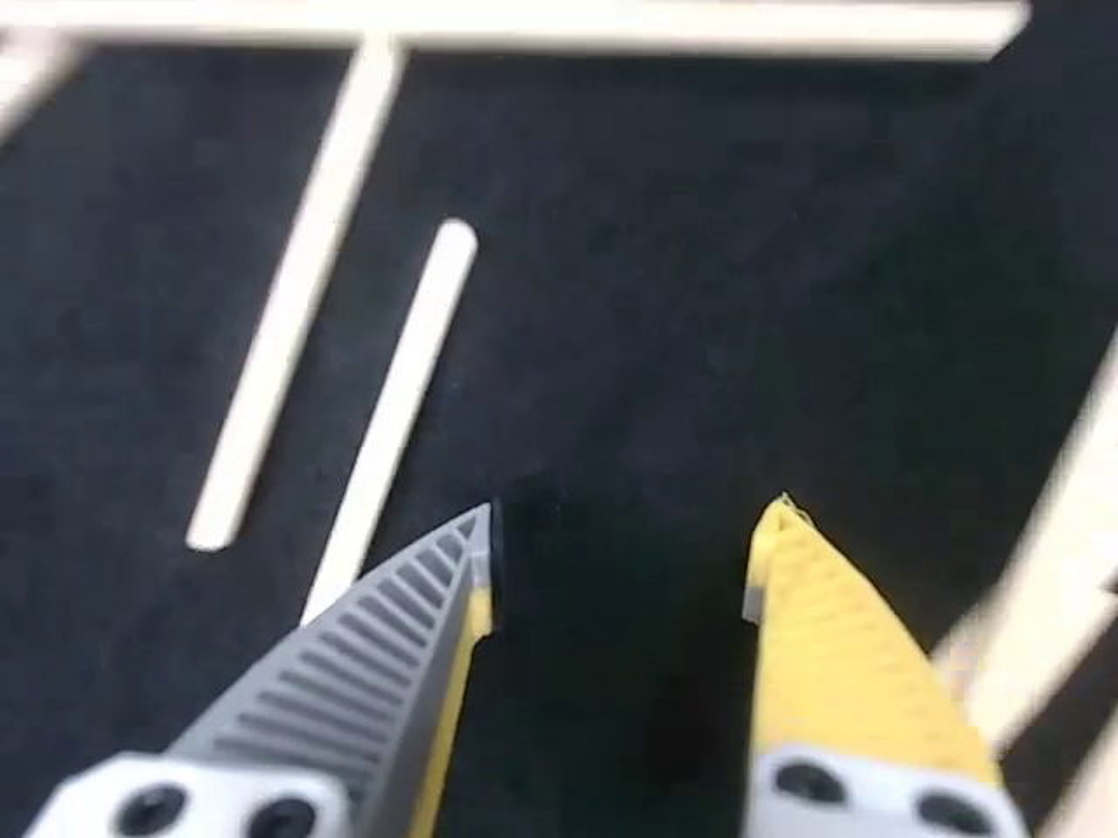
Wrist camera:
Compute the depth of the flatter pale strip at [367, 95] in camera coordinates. 12 centimetres, roughly.
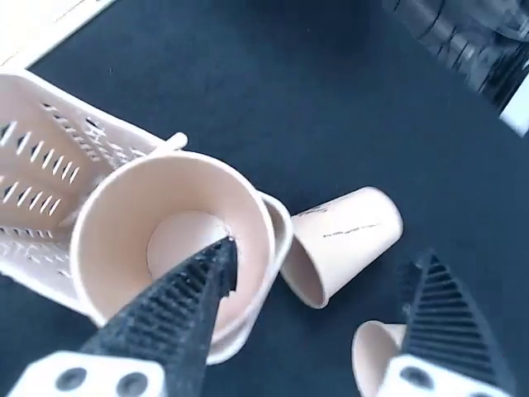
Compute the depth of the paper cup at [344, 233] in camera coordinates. 27 centimetres, roughly.
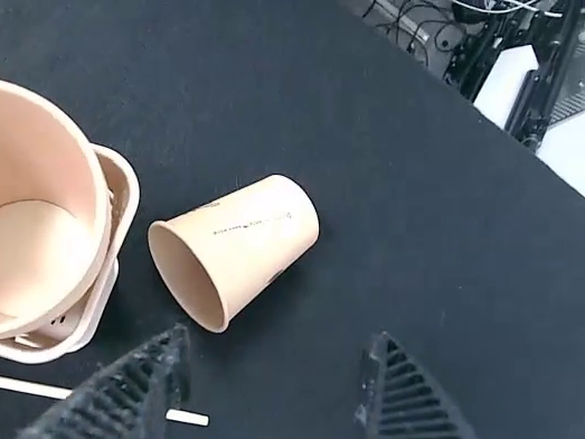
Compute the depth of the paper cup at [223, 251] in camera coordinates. 27 centimetres, roughly.
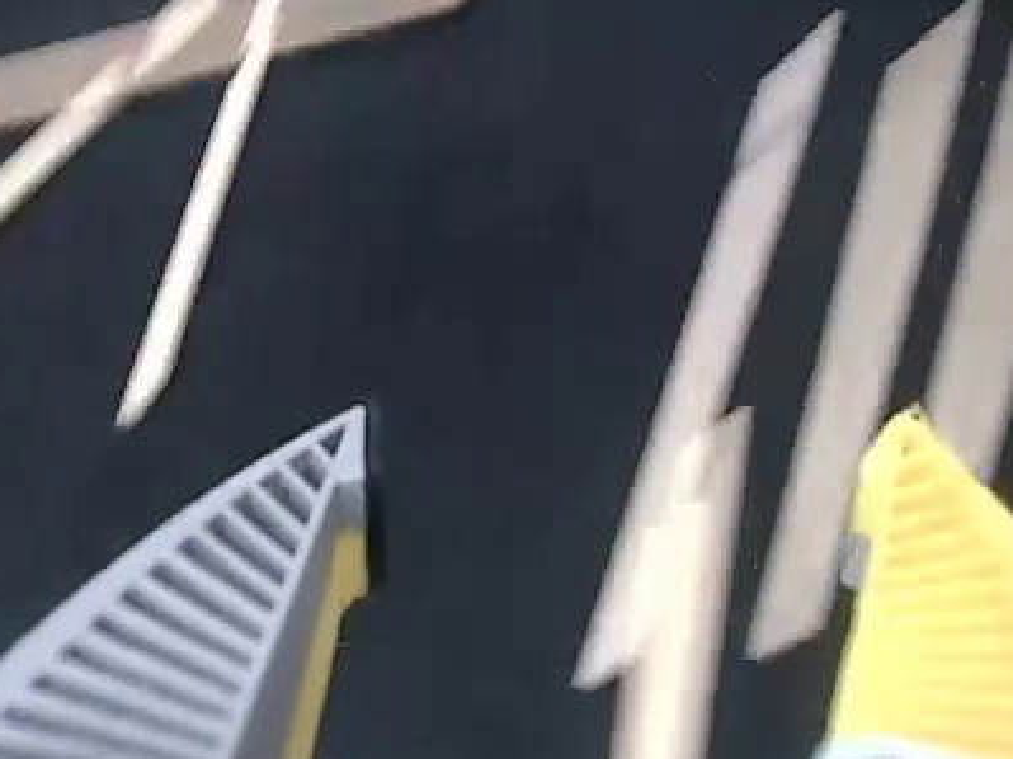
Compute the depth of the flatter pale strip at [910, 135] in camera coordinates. 33 centimetres, roughly.
